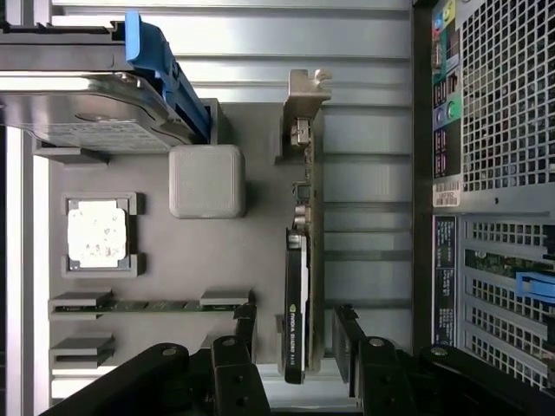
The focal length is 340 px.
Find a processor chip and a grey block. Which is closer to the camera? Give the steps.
Processor chip: at (98, 235), depth ≈ 25.4 cm
Grey block: at (205, 180), depth ≈ 13.1 cm
Comparison: 13.1 < 25.4
Closer to the camera: grey block
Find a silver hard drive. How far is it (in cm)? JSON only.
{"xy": [81, 100], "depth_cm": 13.8}
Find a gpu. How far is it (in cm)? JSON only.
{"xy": [303, 260], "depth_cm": 19.7}
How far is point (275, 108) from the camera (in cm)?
27.5
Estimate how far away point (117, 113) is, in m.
0.156
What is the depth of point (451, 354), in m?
0.098
